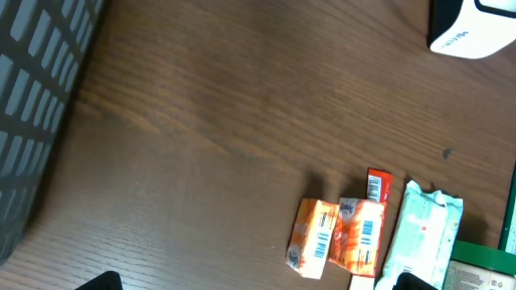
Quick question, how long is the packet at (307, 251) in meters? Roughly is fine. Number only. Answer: 0.07
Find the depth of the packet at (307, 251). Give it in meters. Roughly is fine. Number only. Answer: 0.31
